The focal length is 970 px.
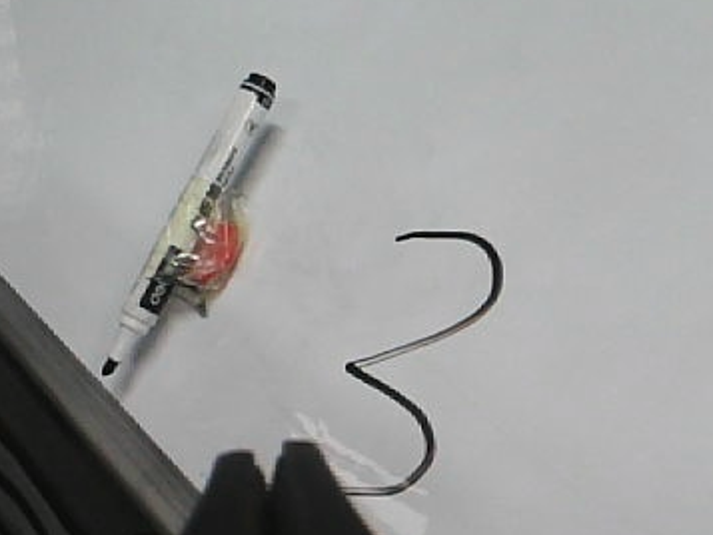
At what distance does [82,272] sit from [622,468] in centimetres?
26.8

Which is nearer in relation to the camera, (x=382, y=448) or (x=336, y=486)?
(x=336, y=486)

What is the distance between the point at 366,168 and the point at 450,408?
11.1cm

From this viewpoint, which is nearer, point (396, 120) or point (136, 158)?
point (396, 120)

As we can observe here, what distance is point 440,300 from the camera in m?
0.345

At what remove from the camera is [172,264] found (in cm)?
39.1

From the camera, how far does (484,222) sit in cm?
35.0

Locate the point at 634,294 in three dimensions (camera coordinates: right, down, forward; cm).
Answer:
(8.5, 0.8, 31.1)

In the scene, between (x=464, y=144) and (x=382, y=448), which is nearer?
(x=382, y=448)

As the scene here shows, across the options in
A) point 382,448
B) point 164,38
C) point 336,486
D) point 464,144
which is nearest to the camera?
point 336,486

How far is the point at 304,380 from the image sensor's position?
35.9 cm

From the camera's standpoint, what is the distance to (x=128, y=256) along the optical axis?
1.445ft

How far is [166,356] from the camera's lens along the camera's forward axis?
40.0 centimetres

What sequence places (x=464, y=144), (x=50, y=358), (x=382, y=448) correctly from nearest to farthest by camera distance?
(x=382, y=448), (x=464, y=144), (x=50, y=358)

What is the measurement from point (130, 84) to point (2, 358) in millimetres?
154

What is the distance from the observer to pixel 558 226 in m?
0.335

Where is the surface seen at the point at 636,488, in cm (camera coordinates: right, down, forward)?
(7.8, 6.2, 28.5)

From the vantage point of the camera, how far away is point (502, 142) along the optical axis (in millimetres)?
362

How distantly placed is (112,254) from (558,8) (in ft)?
0.727

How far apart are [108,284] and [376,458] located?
0.561ft

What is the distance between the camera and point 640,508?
28.2cm

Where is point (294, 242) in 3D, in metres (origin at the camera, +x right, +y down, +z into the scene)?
(-0.025, -0.010, 0.392)

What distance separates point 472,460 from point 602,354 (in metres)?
0.052
